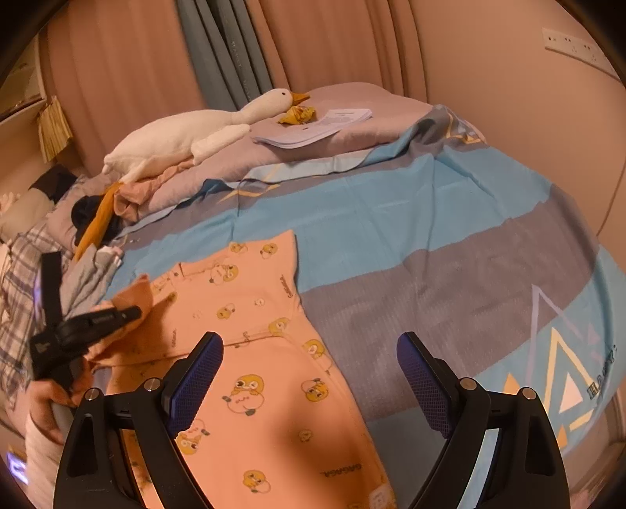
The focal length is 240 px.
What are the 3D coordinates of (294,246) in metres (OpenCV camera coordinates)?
(-0.025, -0.033, 0.339)

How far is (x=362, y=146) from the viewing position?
539 millimetres

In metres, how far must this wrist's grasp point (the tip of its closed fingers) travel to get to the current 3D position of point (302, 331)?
0.122

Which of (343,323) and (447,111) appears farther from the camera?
(447,111)

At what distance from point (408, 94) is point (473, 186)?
3.963 feet

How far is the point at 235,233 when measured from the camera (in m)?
0.420

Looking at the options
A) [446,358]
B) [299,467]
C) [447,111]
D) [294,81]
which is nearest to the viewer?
[299,467]

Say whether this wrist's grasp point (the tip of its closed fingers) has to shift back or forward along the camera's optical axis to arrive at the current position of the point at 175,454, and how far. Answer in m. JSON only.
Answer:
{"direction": "back", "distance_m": 0.088}

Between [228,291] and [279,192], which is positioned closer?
[228,291]

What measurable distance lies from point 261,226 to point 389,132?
397 mm

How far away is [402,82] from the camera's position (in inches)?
41.02

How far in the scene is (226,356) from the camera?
25.2cm

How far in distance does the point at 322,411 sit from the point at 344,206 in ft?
1.022

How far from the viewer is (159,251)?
0.444m

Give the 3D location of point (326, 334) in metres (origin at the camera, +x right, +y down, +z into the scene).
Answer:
(0.015, 0.068, 0.247)

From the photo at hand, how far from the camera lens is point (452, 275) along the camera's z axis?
0.254 meters

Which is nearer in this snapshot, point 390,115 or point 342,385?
point 342,385

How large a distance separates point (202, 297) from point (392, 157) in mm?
479

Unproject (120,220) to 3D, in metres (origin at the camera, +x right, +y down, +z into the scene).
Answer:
(-0.639, -0.163, 0.608)

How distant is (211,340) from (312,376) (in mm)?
144

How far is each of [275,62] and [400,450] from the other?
1469mm

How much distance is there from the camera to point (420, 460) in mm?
138

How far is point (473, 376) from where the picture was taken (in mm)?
172

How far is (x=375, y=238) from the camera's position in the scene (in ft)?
1.075

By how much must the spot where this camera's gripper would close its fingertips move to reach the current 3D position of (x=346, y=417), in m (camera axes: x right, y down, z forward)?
(0.029, 0.093, 0.053)

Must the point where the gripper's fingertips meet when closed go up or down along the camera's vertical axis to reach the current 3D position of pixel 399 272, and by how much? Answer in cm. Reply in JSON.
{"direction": "up", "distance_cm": 3.3}

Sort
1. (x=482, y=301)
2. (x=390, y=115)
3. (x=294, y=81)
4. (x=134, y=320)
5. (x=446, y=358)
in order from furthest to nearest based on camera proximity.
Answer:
(x=294, y=81) → (x=390, y=115) → (x=134, y=320) → (x=482, y=301) → (x=446, y=358)
